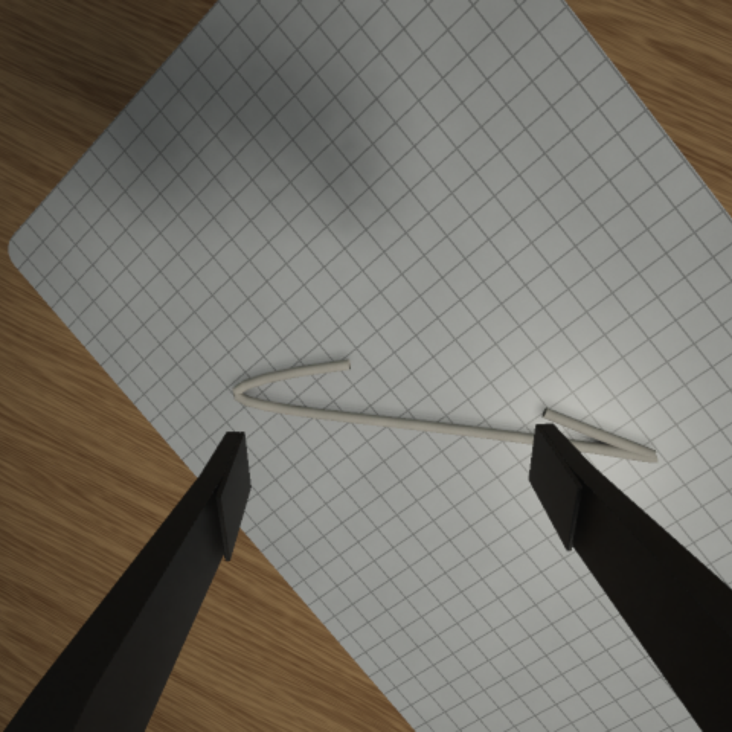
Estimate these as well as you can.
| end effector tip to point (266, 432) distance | 218 mm |
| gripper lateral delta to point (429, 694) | right by 43 mm |
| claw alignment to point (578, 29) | right by 113 mm; up by 141 mm |
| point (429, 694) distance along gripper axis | 123 mm |
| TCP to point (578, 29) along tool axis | 195 mm |
